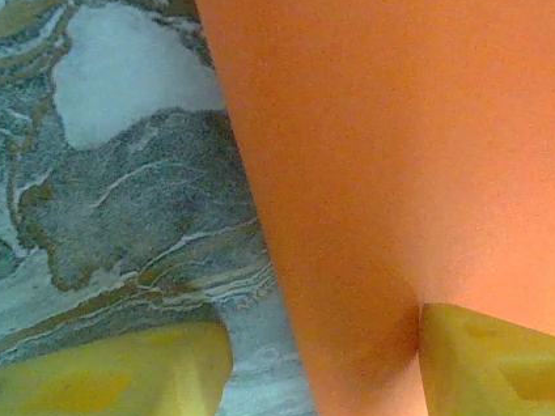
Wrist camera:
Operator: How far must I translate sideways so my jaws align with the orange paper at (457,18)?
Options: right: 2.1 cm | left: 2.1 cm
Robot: right: 2.1 cm
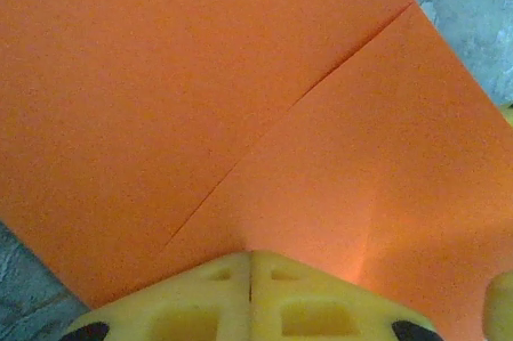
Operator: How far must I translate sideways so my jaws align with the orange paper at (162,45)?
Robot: left: 1.4 cm
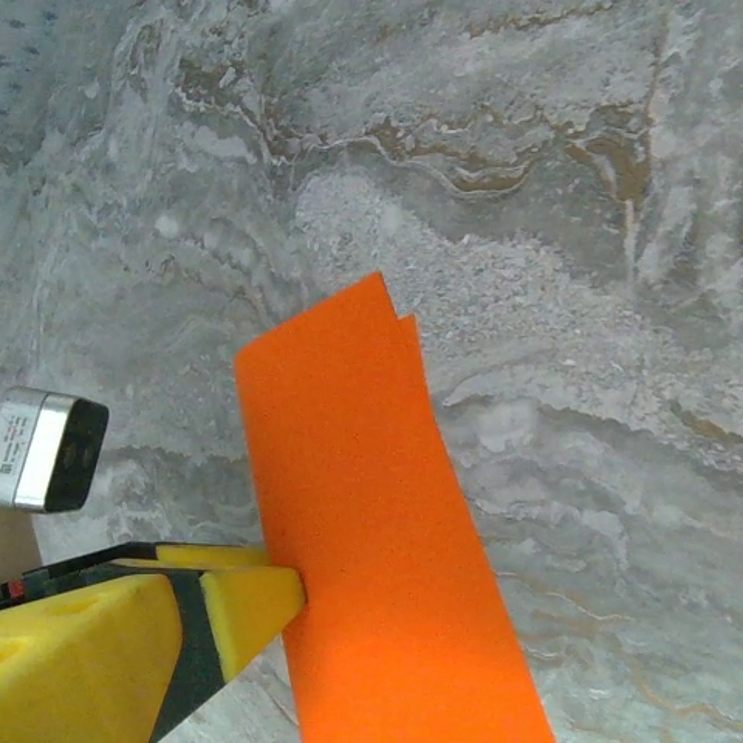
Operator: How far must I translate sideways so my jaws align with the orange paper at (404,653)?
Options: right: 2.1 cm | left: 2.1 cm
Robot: left: 2.1 cm
